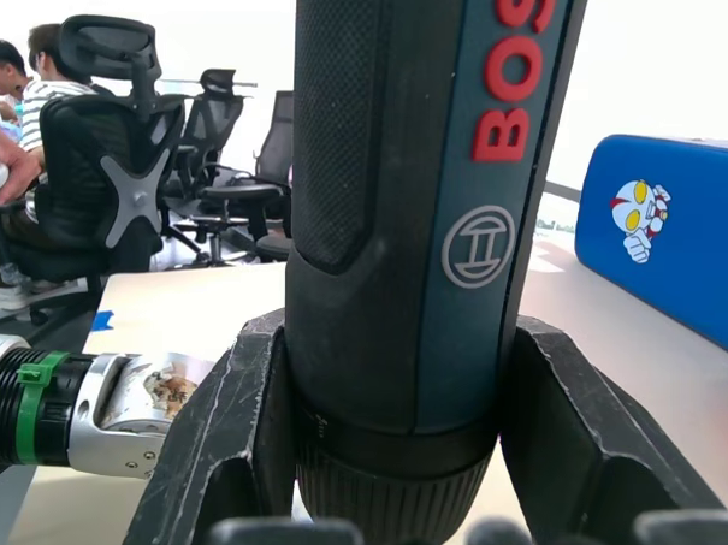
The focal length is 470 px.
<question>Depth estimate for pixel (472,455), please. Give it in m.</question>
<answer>Roughly 0.074 m from the viewpoint.</answer>
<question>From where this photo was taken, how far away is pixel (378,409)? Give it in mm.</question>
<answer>Roughly 67 mm from the viewpoint.</answer>
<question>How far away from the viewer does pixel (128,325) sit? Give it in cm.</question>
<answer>Approximately 47.8 cm.</answer>
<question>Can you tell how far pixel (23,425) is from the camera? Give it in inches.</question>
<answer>Maybe 8.6 in.</answer>
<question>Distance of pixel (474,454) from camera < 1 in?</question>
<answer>No.</answer>
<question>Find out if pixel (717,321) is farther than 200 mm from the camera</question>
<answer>Yes.</answer>
